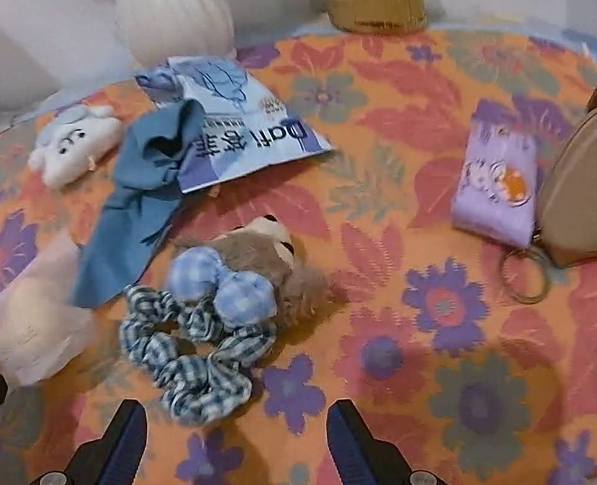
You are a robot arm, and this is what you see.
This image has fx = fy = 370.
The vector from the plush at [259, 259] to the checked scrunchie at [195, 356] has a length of 5.3 centimeters.
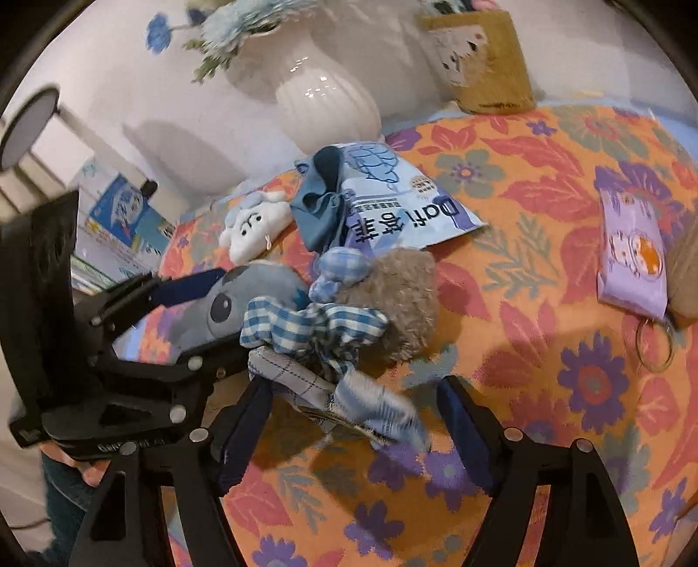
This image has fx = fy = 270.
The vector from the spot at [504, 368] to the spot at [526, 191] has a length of 12.2 centimeters.
